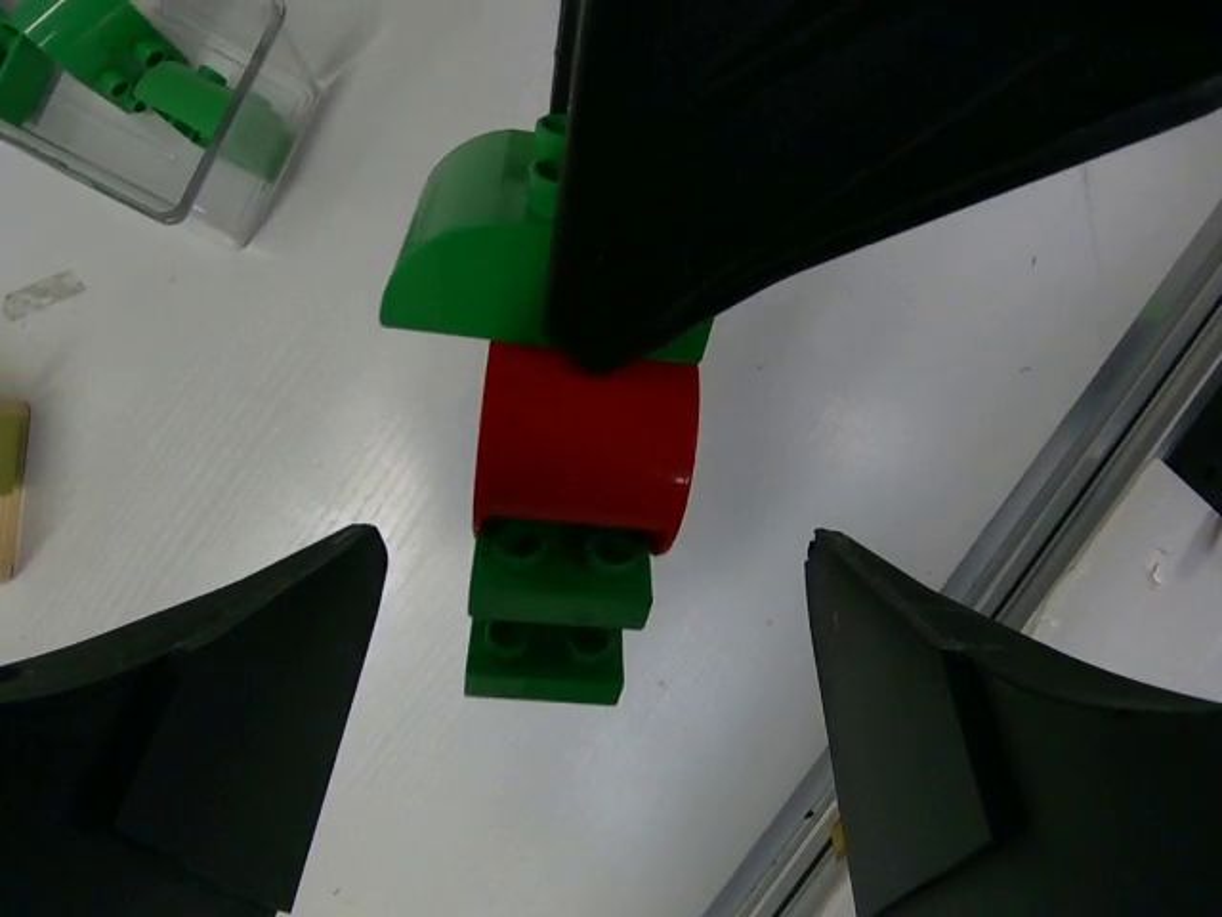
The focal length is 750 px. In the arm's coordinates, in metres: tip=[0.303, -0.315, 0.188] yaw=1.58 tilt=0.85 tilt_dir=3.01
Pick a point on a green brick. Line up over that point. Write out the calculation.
Green brick: at (516, 660)
Where the gripper would land: (580, 549)
Gap right in the picture ≈ -0.012 m
Gap up in the picture ≈ -0.021 m
Picture right, in the arm's axes = (cos(yaw), sin(yaw)) = (cos(1.58), sin(1.58)) = (-0.009, 1.000)
Picture up, in the arm's axes = (-sin(yaw), cos(yaw)) = (-1.000, -0.009)
Move = gap right * picture right + gap up * picture up = -0.012 * (-0.009, 1.000) + (-0.021) * (-1.000, -0.009) = (0.021, -0.012) m
Target = tip + move = (0.303, -0.315) + (0.021, -0.012) = (0.324, -0.327) m
Length of the move = sqrt(0.021^2 + (-0.012)^2) = 0.024 m
Already lined up (within 0.02 m)? 0.024 >= 0.02, so no
